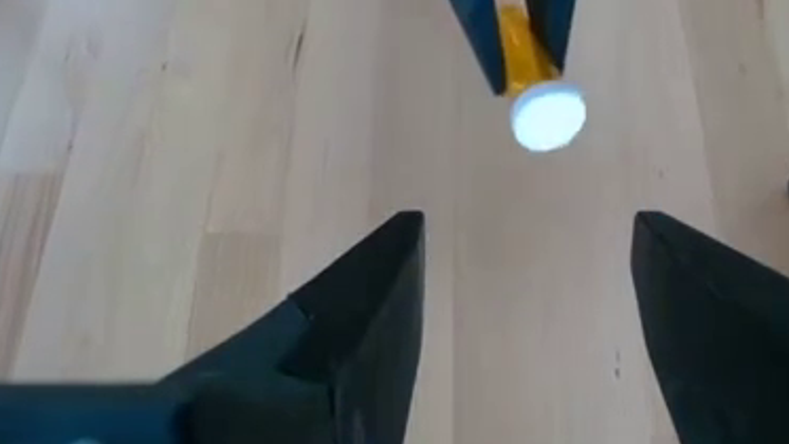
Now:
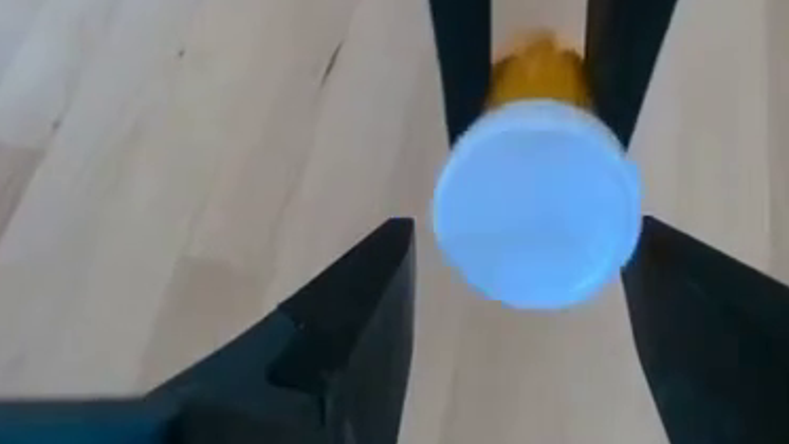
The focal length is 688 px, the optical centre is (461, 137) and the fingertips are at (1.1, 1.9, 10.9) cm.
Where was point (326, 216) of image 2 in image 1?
[323, 177]
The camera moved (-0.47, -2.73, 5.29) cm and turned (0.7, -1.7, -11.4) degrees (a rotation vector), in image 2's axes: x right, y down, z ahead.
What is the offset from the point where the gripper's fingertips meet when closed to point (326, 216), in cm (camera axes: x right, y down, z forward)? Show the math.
Same point in image 1: (323, 177)
Lens distortion: small
With the camera's turn undone = (323, 177) rotated by (-0.7, 1.7, 11.4) degrees = (338, 159)
Parallax in y = 159 - 216 = -57 px
Pixels from centre = 159 - 137 = 22 px
Depth = (focal length × move down - pixels from centre × move ahead) / parallax = (688 × (-2.73) - 22 × 5.29) / (-57) = (-1878.24 - 116.38) / (-57) = -1994.62 / (-57) = 35.0 cm
Right of the camera = (x - centre x) × depth / focal length = (326 - 461) × 35.0 / 688 = -6.9 cm
Down from the camera = (y - centre y) × depth / focal length = (216 - 137) × 35.0 / 688 = 4.0 cm
Offset = (right, down, depth) - fingertips = (-6.9, 4.0, 35.0) - (1.1, 1.9, 10.9) = (-8.0, 2.1, 24.1) cm
If I closed now, would that point be between the fingertips? no
